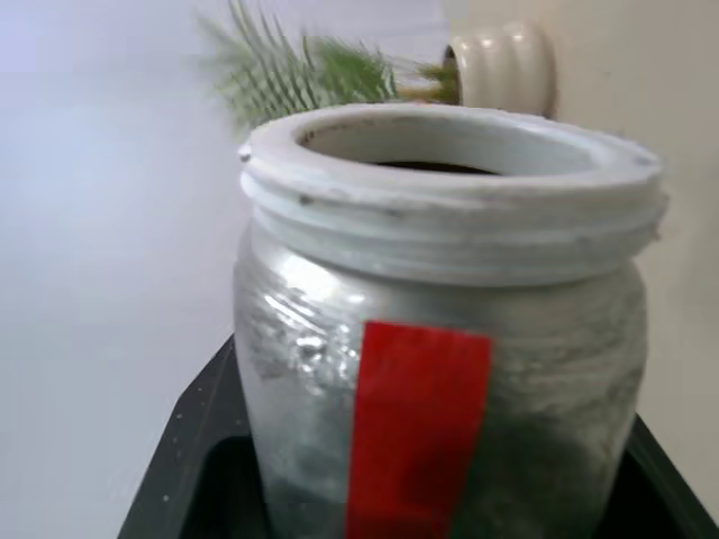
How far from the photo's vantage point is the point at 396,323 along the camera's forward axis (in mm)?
57

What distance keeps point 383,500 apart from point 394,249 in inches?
1.35

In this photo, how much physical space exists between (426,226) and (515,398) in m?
0.03

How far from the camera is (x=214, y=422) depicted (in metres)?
0.06

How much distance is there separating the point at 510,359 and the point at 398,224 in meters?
0.02

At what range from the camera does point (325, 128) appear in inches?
2.62

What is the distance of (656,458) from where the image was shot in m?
0.06

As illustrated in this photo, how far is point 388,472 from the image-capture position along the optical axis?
0.06 m

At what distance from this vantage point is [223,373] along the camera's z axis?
6.8cm

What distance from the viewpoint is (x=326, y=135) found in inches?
2.62

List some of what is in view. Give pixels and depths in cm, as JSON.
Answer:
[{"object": "red label", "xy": [415, 427], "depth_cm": 5.7}]

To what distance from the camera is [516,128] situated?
6.8 centimetres

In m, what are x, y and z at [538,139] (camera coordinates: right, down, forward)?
(0.028, -0.020, 0.068)

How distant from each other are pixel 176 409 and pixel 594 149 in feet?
0.24

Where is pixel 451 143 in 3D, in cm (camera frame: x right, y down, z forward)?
(1.5, -2.1, 7.2)
